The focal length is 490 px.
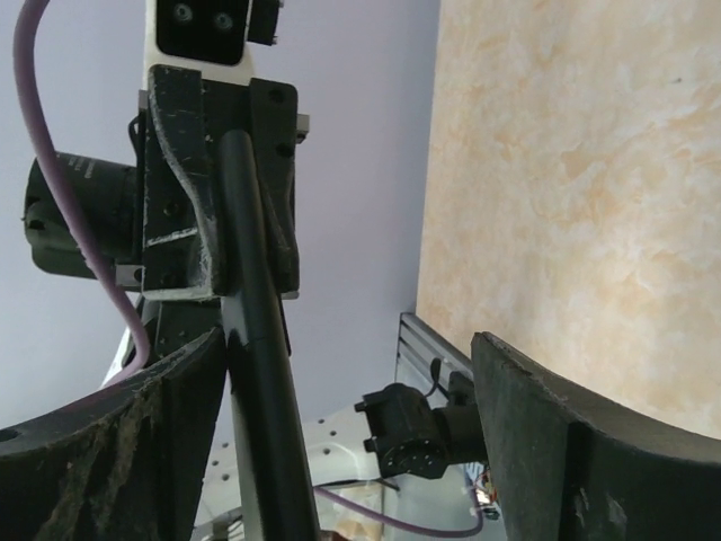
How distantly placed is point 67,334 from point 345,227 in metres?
0.44

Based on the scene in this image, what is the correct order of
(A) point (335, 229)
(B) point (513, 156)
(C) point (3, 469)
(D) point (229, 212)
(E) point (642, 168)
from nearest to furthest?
(C) point (3, 469)
(D) point (229, 212)
(E) point (642, 168)
(B) point (513, 156)
(A) point (335, 229)

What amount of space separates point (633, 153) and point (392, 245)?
1.541 ft

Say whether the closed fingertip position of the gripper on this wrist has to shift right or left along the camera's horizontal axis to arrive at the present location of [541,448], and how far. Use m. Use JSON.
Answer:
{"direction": "right", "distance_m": 0.038}

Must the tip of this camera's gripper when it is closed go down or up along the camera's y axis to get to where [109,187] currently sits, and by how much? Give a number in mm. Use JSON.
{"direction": "up", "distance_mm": 68}

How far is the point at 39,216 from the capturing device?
26.0 cm

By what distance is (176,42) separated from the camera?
22.4 centimetres

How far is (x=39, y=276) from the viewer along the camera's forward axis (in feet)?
2.20

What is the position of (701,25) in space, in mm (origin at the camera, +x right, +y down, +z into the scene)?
(220, -158, 311)

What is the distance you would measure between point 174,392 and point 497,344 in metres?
0.08

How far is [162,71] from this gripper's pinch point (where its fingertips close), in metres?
0.14

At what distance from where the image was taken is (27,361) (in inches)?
27.25

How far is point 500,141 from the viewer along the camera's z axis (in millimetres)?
540

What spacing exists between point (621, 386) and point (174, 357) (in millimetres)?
365

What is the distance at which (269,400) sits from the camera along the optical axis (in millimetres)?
117

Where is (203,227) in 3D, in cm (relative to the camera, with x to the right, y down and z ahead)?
(-4.9, -1.4, 15.2)

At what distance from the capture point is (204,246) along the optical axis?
147mm

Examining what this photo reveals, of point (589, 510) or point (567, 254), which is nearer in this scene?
point (589, 510)

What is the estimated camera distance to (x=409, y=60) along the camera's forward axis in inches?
29.41

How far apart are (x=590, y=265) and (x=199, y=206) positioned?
350 mm

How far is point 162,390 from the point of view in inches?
3.87

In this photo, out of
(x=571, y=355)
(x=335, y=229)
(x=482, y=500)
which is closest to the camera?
(x=571, y=355)

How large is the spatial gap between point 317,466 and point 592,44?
45.4cm

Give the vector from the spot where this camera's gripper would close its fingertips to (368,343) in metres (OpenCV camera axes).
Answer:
(0.018, 0.103, 0.685)

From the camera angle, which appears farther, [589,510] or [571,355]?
[571,355]

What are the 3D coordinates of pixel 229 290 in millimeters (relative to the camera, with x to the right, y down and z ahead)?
(-38, 6, 142)

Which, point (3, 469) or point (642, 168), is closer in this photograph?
point (3, 469)
